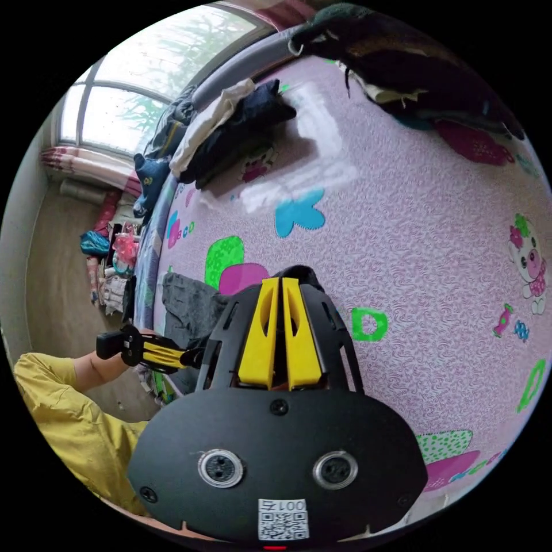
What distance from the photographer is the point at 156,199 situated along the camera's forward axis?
75.3 centimetres

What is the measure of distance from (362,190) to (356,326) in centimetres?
16.1

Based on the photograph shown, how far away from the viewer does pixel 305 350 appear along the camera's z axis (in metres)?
0.069

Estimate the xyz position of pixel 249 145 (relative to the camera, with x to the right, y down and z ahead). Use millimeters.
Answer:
(-63, -291, 272)

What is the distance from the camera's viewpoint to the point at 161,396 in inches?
74.36

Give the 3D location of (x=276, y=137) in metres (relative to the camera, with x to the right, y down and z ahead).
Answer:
(-0.005, -0.305, 0.264)

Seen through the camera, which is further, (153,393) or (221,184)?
(153,393)

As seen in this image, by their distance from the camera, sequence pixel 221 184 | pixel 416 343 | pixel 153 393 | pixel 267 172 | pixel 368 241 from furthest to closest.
pixel 153 393 > pixel 221 184 > pixel 267 172 > pixel 368 241 > pixel 416 343

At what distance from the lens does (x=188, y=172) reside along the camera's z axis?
0.334 metres

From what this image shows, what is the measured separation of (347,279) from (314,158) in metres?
0.195

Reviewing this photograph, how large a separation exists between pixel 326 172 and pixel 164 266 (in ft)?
2.123

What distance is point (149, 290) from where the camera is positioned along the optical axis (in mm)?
600

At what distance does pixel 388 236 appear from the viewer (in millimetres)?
147

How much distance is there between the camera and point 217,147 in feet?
0.844

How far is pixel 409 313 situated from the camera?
0.422 ft

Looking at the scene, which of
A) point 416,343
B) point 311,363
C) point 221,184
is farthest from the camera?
point 221,184

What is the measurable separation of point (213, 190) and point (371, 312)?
45.1 cm

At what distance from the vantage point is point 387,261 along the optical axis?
0.147m

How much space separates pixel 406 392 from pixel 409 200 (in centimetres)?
20.8

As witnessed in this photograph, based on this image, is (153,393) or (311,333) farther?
(153,393)

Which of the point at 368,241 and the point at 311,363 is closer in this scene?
the point at 311,363

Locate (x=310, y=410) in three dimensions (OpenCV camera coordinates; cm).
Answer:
(1.1, 4.2, 4.3)

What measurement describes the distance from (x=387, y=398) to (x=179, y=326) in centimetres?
48.0
